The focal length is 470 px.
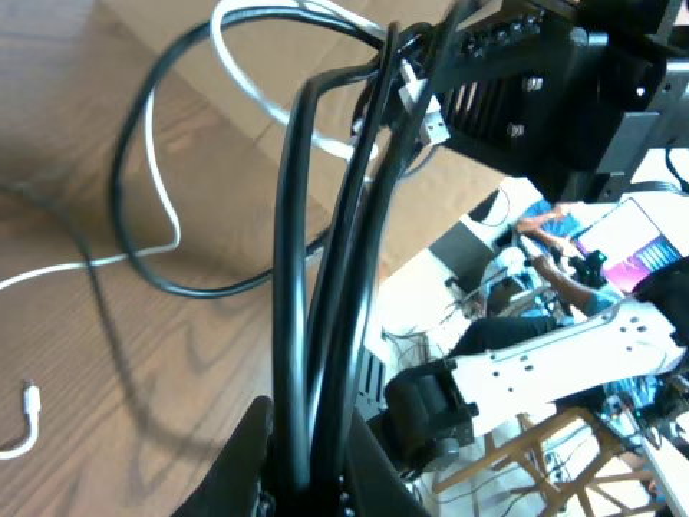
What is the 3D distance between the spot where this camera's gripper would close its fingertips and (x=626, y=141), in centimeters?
17.6

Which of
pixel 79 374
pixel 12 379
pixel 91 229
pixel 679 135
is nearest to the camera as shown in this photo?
pixel 679 135

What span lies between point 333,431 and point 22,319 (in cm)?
38.9

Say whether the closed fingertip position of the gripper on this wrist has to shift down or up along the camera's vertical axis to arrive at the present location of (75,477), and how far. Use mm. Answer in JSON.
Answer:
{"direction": "down", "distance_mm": 125}

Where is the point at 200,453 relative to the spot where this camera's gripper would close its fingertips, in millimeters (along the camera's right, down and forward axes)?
(-120, 141, 311)

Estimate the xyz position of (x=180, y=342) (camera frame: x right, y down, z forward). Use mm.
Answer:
(-171, 87, 471)

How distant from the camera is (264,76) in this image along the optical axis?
2.913ft

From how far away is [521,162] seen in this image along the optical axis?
22.0 cm

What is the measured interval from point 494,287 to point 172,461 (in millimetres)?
3546

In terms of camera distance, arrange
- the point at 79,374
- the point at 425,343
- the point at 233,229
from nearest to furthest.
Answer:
the point at 79,374 < the point at 233,229 < the point at 425,343

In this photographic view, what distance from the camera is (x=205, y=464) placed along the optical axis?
0.403 m

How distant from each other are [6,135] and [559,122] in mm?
535

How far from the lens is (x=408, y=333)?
293.6 cm

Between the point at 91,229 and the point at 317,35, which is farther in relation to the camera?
the point at 317,35

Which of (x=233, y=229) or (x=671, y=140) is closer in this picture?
(x=671, y=140)

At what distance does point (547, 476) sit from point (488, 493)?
271mm

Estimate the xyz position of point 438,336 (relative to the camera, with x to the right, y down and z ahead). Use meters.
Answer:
(0.624, 0.528, 3.218)

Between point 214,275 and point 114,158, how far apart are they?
20.2cm

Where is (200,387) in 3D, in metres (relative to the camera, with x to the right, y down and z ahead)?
(-0.144, 0.128, 0.453)

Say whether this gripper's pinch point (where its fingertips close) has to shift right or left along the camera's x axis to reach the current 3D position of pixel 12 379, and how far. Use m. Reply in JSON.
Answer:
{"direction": "left", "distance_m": 0.240}

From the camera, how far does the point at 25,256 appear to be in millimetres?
400

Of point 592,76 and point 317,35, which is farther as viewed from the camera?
point 317,35

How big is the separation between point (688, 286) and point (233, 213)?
0.560 meters

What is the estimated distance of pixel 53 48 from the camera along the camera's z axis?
2.118ft

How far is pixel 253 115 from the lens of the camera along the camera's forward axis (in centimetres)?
92.4

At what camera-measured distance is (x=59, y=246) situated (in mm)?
435

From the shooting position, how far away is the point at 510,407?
43.4 cm
